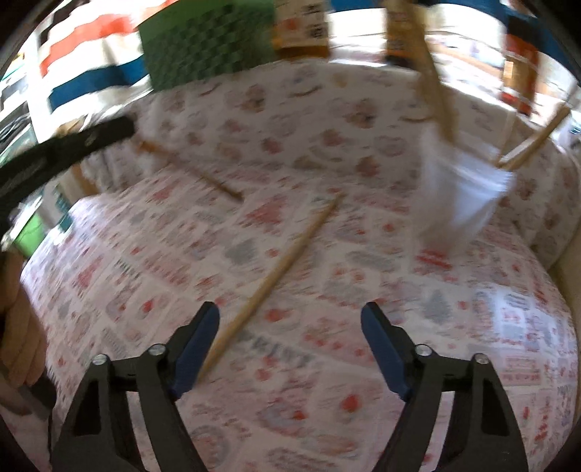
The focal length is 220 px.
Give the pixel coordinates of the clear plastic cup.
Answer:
(461, 196)

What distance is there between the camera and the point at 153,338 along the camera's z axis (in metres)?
0.14

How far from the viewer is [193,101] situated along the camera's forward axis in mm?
250

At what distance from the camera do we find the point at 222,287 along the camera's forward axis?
175 millimetres

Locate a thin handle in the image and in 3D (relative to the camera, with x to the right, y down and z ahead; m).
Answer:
(224, 188), at (-0.086, -0.073, 0.275)

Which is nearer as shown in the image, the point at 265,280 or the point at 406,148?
the point at 265,280

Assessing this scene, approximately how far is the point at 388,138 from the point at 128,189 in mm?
490

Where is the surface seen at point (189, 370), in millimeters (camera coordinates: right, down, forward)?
(-39, 49, 71)

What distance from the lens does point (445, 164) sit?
0.423 ft

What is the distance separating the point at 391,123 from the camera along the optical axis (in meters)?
0.21

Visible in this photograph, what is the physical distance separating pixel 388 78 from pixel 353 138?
90 mm

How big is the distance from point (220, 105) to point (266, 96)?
0.07 m

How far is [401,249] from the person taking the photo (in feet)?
0.62

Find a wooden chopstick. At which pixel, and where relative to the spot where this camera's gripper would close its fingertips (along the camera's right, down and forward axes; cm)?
(283, 269), offset (-0.7, -1.6, 5.5)

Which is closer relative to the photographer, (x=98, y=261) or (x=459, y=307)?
(x=459, y=307)

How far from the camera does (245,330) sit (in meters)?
0.15

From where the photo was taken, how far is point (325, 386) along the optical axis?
119mm

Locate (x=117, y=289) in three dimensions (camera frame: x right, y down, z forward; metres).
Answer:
(-0.177, 0.046, 0.173)

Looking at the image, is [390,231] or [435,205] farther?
[390,231]

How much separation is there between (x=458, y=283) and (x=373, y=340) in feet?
0.45
